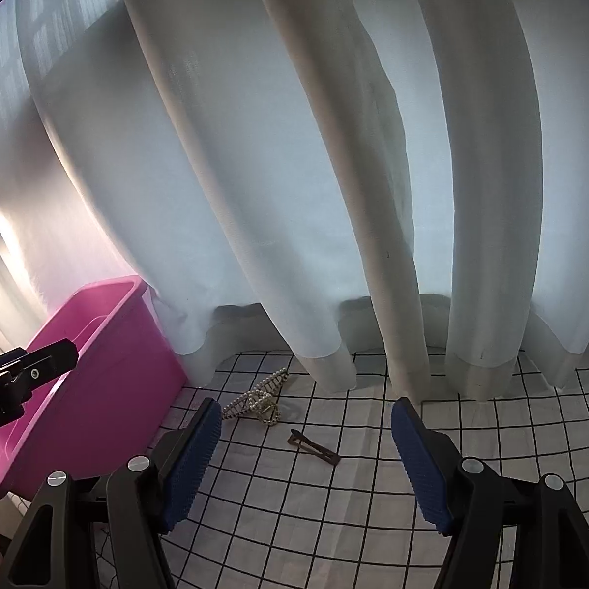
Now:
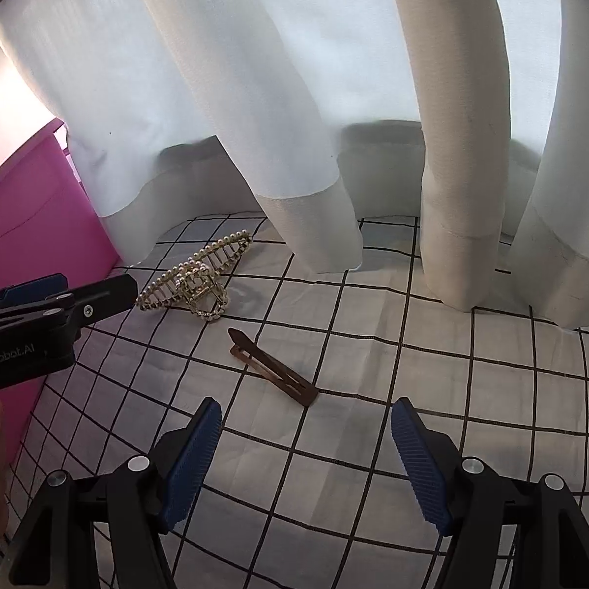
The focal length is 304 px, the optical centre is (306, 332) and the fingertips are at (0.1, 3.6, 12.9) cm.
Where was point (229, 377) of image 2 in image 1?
[289, 456]
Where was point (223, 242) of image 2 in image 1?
[273, 376]
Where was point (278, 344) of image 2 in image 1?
[315, 435]
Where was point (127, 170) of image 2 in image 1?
[196, 321]
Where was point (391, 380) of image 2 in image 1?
[377, 447]
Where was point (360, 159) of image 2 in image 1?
[351, 320]
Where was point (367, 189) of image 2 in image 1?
[356, 336]
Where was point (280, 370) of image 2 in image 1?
[318, 448]
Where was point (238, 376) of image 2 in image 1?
[294, 454]
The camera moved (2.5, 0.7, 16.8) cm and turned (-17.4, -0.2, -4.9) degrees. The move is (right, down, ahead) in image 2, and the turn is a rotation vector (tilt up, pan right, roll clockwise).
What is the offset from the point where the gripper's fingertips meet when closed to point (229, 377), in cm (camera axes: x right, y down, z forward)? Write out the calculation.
Match in image 1: (289, 456)
Lens distortion: small
With the camera's turn undone = (289, 456) rotated by (17.4, 0.2, 4.9) degrees = (285, 356)
Disparity in x = 285 - 229 = 56 px
Pixels from centre = 285 - 306 = -21 px
Depth = (focal length * move right - pixels from centre * move ahead) / disparity = (304 * 2.5 - (-21) * 16.8) / 56 = (760 - (-352.8)) / 56 = 1112.8 / 56 = 19.9 cm
Right of the camera ~ -5.1 cm
Down from the camera ~ 3.1 cm
From the fingertips = (right, down, depth) - fingertips = (-5.1, 3.1, 19.9) - (0.1, 3.6, 12.9) = (-5.2, -0.5, 7.0) cm
Between the fingers? no
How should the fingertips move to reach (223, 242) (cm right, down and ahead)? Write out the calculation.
Match in image 1: (273, 376)
Lens distortion: too large to triangulate
Estimated depth ~ 23.1 cm
Right of the camera ~ -6.6 cm
Down from the camera ~ -7.3 cm
From the fingertips = (right, down, depth) - fingertips = (-6.6, -7.3, 23.1) - (0.1, 3.6, 12.9) = (-6.7, -10.9, 10.2) cm
Between the fingers? no
